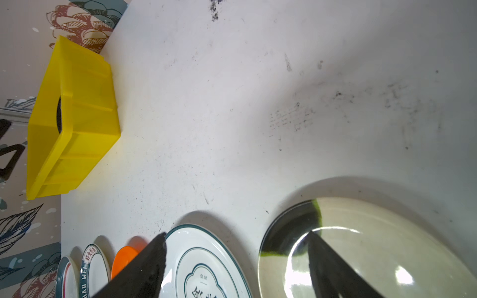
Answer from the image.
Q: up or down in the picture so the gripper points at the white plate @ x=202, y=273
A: down
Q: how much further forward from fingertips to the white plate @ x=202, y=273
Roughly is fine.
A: 3 inches
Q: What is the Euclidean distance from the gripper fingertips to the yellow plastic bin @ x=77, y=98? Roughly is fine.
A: 16 inches
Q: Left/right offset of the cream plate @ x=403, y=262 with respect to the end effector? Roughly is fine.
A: right: 5 inches
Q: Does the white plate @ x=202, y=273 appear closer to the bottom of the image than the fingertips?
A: yes
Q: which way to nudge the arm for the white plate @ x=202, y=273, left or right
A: left
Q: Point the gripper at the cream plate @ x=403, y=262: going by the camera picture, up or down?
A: down
